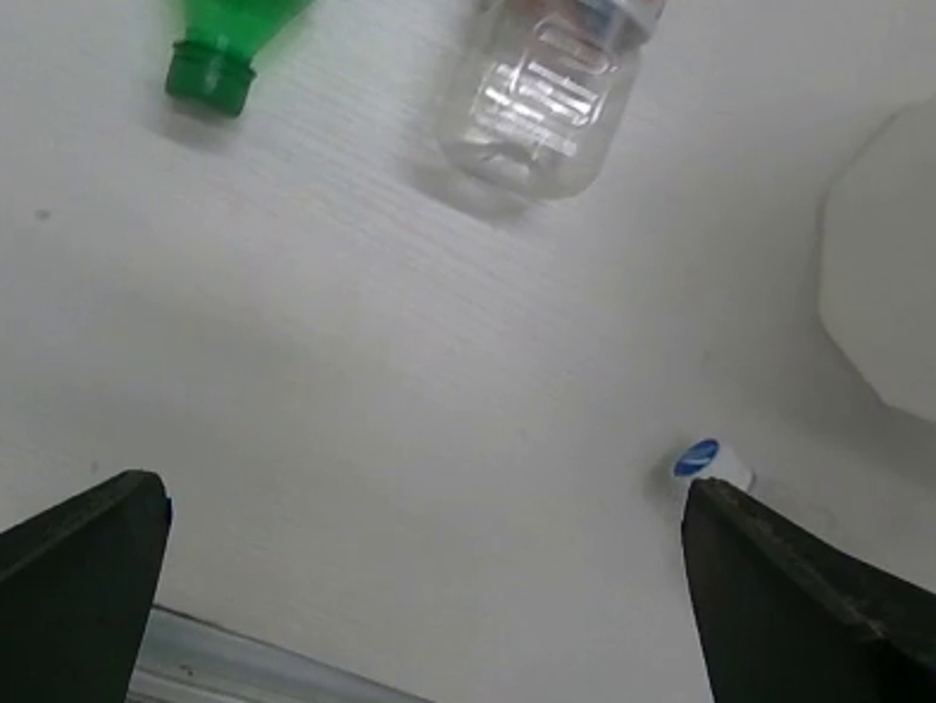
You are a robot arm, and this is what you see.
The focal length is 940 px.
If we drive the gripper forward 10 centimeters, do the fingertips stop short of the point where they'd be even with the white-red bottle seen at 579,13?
yep
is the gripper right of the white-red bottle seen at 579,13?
nope
